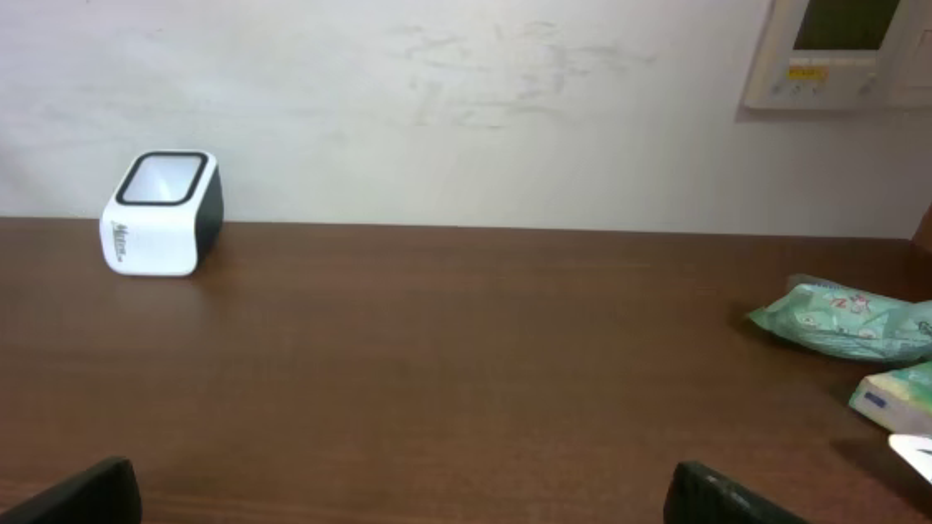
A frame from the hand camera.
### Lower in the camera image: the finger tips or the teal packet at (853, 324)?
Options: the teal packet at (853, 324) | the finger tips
the finger tips

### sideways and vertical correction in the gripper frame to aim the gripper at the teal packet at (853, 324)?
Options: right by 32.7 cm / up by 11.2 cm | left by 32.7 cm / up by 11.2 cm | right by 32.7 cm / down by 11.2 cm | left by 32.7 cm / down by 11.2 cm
right by 32.7 cm / down by 11.2 cm

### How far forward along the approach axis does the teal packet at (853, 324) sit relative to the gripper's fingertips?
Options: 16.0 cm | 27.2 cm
27.2 cm

